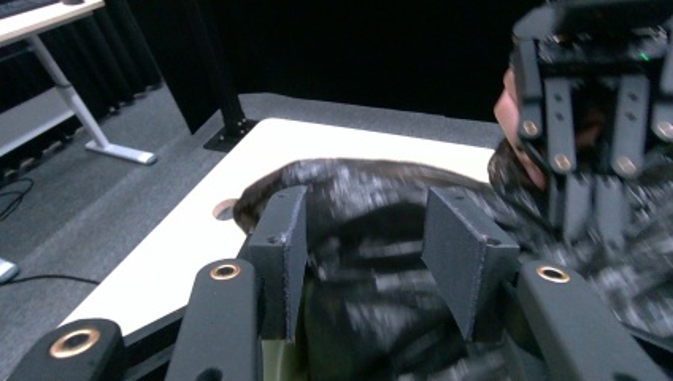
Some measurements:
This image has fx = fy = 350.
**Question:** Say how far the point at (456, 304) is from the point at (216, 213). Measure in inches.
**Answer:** 19.1 in

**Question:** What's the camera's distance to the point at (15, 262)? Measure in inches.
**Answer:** 54.2 in

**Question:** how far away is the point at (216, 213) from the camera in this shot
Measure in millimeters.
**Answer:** 518 mm

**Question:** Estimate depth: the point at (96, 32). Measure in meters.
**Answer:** 1.978 m

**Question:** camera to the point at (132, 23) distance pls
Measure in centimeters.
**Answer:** 214.2 cm

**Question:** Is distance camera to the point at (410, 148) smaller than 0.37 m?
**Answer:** nope

